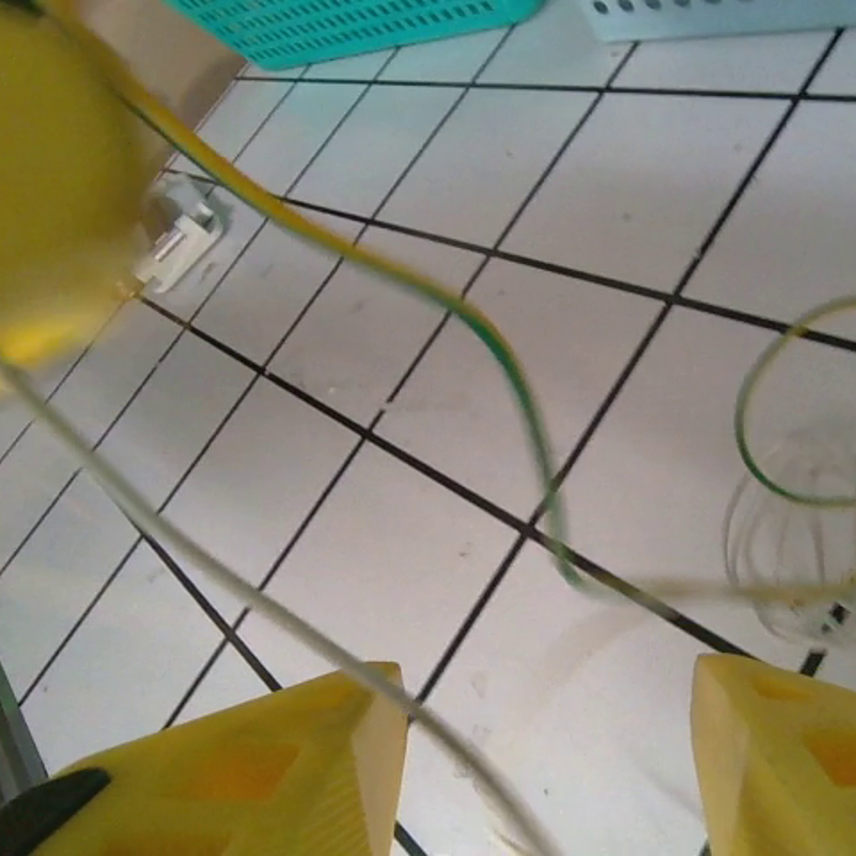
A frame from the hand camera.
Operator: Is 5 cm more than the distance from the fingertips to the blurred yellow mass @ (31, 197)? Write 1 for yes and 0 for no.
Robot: 0
